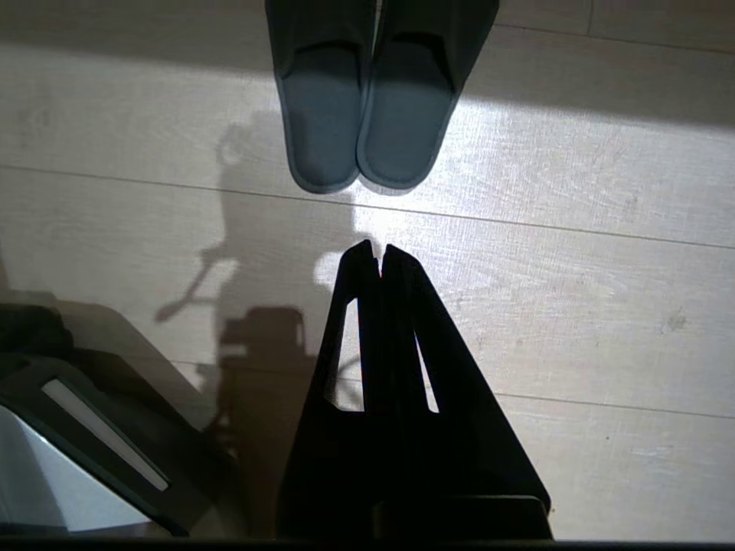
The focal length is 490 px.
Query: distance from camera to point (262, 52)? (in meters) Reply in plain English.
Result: Along the camera's viewing axis, point (262, 52) is 0.495 m out.
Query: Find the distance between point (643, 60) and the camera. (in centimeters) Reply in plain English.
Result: The distance from the camera to point (643, 60) is 51.7 cm.
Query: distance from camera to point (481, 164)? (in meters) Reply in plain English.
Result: Along the camera's viewing axis, point (481, 164) is 0.527 m out.
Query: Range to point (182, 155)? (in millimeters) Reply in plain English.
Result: The distance between the lens and point (182, 155) is 509 mm.
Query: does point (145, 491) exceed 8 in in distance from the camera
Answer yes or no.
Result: yes
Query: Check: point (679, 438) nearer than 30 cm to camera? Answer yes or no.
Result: no
